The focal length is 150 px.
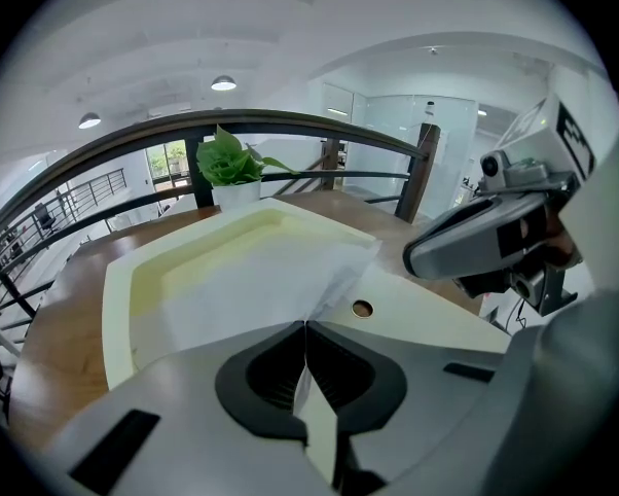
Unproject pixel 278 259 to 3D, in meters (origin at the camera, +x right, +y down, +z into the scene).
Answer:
(-0.047, 0.018, 0.228)

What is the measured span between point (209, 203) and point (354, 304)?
51.6 cm

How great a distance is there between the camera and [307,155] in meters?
2.153

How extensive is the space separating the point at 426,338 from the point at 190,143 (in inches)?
26.15

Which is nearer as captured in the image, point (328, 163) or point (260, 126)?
point (260, 126)

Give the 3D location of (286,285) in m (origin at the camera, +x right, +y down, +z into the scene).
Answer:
(-0.030, 0.048, 0.194)

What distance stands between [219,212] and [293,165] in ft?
6.780

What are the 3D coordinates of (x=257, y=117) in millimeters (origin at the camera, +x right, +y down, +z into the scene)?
(-158, -403, 382)

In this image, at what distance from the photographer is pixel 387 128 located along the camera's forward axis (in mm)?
2892

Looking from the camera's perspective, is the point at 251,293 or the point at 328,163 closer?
the point at 251,293

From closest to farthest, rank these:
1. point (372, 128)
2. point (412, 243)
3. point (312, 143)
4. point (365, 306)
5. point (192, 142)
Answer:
point (412, 243)
point (365, 306)
point (192, 142)
point (312, 143)
point (372, 128)

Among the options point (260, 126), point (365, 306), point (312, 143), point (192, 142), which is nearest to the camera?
point (365, 306)

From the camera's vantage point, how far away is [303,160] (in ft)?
7.071

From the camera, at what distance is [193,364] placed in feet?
0.388

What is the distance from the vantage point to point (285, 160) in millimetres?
2033

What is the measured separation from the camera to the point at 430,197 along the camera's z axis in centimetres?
261.2

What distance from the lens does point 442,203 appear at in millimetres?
2437

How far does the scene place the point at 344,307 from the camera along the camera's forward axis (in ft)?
0.586

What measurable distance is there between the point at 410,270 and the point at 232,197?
0.303 meters

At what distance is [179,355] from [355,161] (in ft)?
14.136

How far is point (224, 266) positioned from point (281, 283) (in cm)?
9.3

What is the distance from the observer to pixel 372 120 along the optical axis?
307.6 cm

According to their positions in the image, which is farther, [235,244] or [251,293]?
[235,244]
